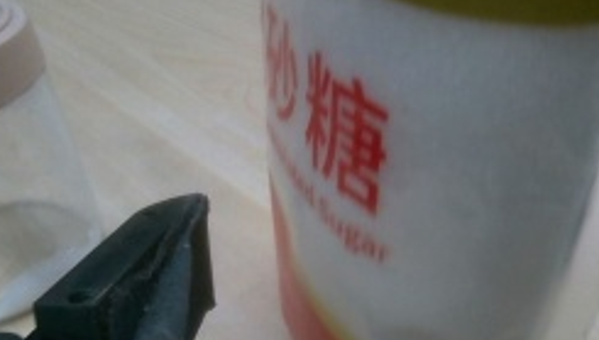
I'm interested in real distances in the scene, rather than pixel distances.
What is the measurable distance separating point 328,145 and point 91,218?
15.7cm

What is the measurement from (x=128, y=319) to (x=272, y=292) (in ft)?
0.43

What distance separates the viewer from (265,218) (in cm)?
23.4

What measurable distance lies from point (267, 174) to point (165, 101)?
0.10 m

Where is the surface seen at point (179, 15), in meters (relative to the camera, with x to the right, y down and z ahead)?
(-0.094, -0.123, 0.444)

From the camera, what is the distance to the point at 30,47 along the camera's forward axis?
0.583ft

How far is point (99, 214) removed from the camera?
0.23 m

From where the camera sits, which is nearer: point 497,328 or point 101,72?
point 497,328

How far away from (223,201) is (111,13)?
0.28m

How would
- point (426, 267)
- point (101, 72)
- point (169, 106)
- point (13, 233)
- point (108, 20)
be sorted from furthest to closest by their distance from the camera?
point (108, 20), point (101, 72), point (169, 106), point (13, 233), point (426, 267)

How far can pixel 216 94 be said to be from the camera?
0.33 metres

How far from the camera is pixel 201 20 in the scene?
432mm

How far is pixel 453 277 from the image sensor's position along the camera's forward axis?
74 millimetres

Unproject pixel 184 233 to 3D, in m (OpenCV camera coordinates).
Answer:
(-0.018, 0.010, 0.086)

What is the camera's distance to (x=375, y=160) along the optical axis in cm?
8.4

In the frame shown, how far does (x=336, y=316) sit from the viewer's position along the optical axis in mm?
112

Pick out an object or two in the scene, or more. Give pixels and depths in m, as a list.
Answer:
- bag (458, 162): 0.075 m

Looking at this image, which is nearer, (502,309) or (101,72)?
(502,309)
